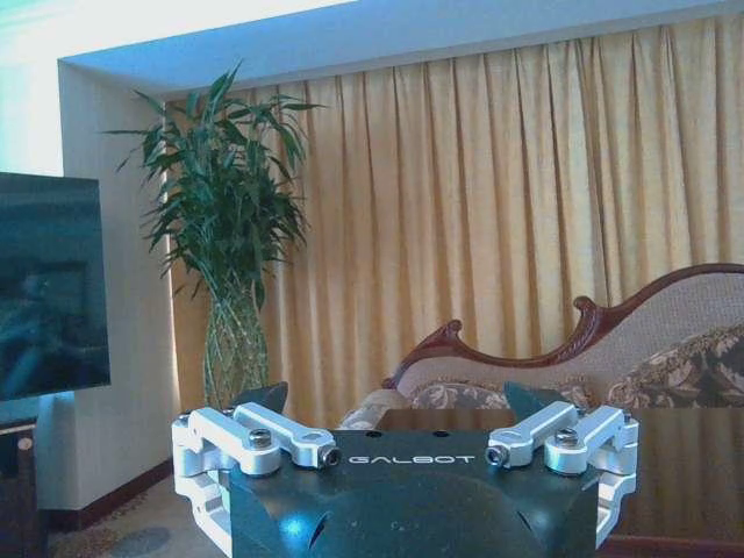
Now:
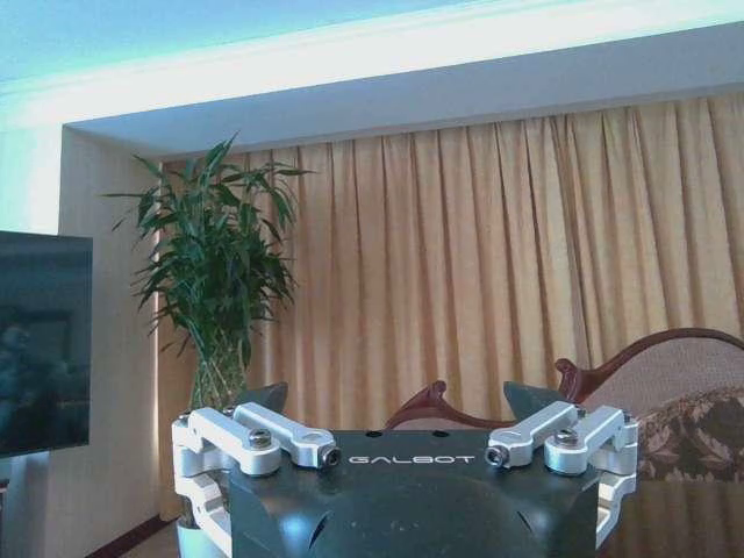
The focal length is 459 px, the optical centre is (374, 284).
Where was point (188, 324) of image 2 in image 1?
[200, 267]
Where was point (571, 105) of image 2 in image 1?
[596, 25]
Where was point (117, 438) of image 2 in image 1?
[138, 380]
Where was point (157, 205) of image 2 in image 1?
[162, 143]
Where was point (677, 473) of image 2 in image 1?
[696, 408]
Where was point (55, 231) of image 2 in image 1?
[59, 173]
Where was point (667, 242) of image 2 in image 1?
[696, 175]
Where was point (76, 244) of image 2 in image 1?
[82, 187]
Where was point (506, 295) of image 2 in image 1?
[523, 234]
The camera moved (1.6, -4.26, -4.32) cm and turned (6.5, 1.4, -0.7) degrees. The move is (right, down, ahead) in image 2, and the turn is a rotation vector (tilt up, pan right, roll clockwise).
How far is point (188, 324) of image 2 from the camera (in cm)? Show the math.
In image 1: (200, 267)
Lens distortion: small
Without the rotation = (200, 267) rotated by (-6.5, -1.4, 0.7) degrees = (187, 317)
Disparity in y = 317 - 324 = -7 px, too small to triangulate
Estimated depth ~ 212.3 cm
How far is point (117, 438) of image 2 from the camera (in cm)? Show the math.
In image 1: (138, 380)
Lens distortion: small
Without the rotation = (138, 380) rotated by (-6.5, -1.4, 0.7) degrees = (114, 434)
Disparity in y = 434 - 438 = -4 px, too small to triangulate
Estimated depth ~ 252.2 cm
